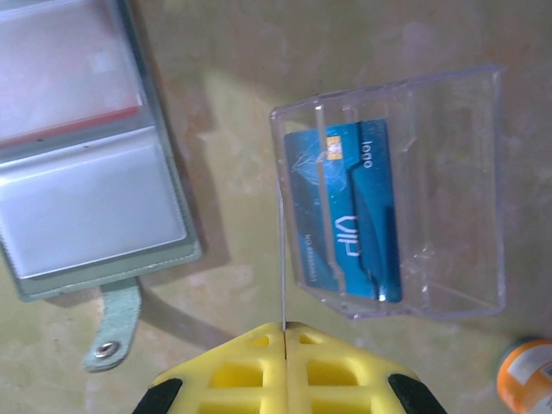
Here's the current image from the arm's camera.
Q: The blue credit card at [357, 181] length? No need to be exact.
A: 8 centimetres
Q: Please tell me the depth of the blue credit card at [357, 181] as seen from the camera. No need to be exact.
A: 15 centimetres
